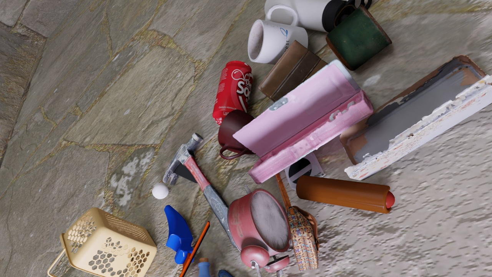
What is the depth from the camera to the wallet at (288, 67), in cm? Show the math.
Edges: (311, 51), (272, 100)
Real size across the view ≈ 12.2 cm
Apparent size = √((311 - 272)² + (100 - 51)²) = 63 px
Focal length ≈ 350 px
Distance from the camera = focal length × real size / apparent size = 350 × 12.2 / 63 = 67.8 cm
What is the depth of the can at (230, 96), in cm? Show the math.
Edges: (232, 60), (219, 125)
Real size across the view ≈ 15.0 cm
Apparent size = √((232 - 219)² + (125 - 60)²) = 66 px
Distance from the camera = focal length × real size / apparent size = 350 × 15.0 / 66 = 79.5 cm
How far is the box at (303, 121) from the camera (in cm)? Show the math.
Edges: (249, 174), (366, 95)
Real size across the view ≈ 24.3 cm
Apparent size = √((366 - 249)² + (174 - 95)²) = 141 px
Distance from the camera = focal length × real size / apparent size = 350 × 24.3 / 141 = 60.3 cm
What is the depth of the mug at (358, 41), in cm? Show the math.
Edges: (335, 55), (377, 22)
Real size across the view ≈ 9.4 cm
Apparent size = √((377 - 335)² + (55 - 22)²) = 53 px
Distance from the camera = focal length × real size / apparent size = 350 × 9.4 / 53 = 62.1 cm
